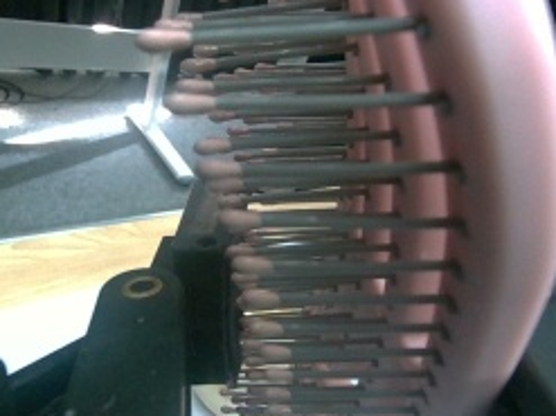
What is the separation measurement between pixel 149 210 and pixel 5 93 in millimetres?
834

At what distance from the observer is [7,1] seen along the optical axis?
63.77 inches

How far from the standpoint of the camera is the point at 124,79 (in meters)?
2.225

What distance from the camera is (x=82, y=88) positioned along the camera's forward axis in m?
2.031

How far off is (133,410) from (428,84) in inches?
1.87

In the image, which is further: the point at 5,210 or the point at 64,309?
the point at 5,210

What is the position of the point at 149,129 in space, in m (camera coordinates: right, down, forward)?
(-0.500, -0.307, 1.876)

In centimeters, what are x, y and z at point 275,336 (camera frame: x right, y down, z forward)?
(0.0, 1.9, 7.4)

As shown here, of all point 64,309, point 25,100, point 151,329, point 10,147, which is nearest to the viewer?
point 151,329

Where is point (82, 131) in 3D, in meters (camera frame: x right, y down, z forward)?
(-0.727, -0.285, 1.778)

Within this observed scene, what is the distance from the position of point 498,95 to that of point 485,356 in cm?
3.4

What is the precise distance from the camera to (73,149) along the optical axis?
5.506 ft

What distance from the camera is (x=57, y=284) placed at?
434mm

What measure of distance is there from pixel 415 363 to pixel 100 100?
2.136m

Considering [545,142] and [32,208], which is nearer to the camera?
[545,142]

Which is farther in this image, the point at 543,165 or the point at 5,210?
the point at 5,210

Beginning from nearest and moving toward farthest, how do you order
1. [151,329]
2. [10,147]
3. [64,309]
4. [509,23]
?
[509,23], [151,329], [64,309], [10,147]

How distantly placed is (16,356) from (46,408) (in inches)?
13.06

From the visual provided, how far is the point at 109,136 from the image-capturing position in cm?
181.5

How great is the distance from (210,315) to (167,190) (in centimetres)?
161.3

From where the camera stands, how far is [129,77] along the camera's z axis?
2.255m

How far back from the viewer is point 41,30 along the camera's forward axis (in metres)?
1.481

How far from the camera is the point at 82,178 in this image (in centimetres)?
156.7
